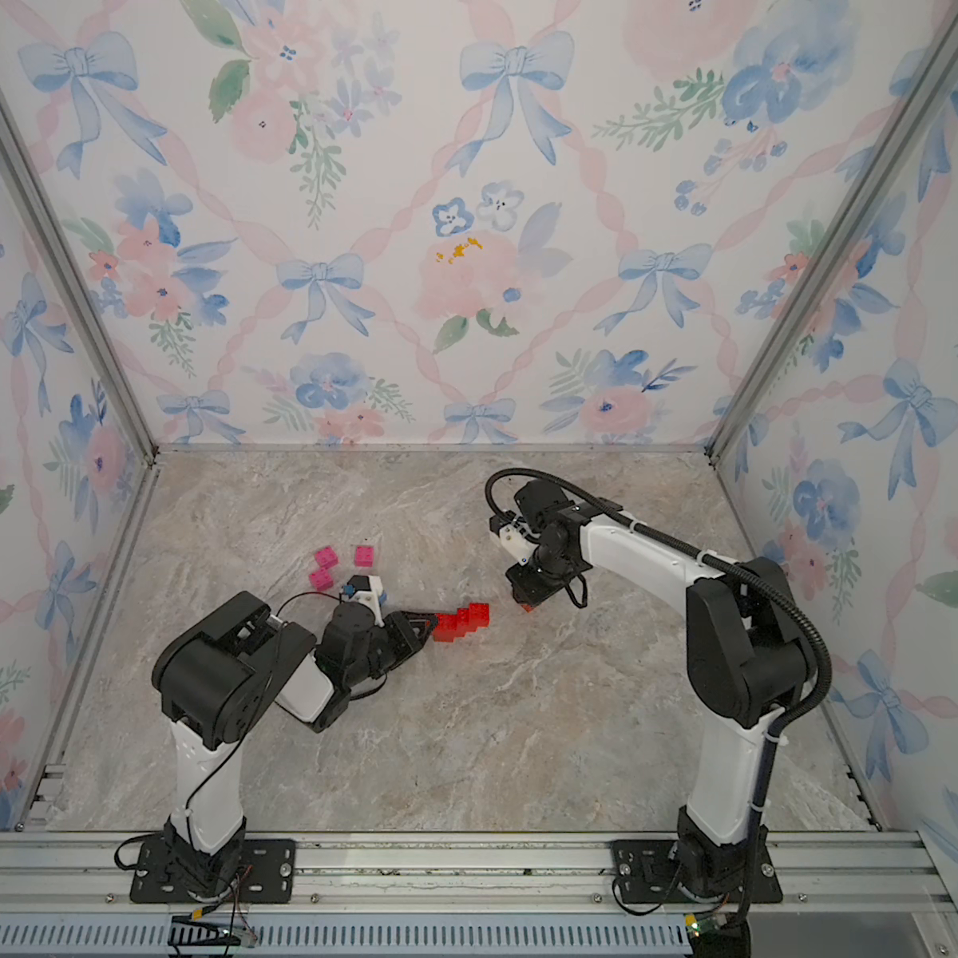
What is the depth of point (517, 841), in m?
0.792
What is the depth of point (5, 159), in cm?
80.1
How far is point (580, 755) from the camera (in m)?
0.850
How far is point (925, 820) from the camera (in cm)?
77.5
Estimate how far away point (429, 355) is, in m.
1.099
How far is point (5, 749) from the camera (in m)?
0.822
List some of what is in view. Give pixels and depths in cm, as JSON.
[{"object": "aluminium base rail", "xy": [361, 893], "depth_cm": 74.7}]
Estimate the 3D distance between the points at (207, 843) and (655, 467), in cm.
102.4
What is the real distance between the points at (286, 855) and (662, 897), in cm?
47.2
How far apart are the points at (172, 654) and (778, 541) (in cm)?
105.1
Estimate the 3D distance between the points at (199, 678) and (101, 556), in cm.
69.9
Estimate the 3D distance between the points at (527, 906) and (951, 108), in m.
1.125
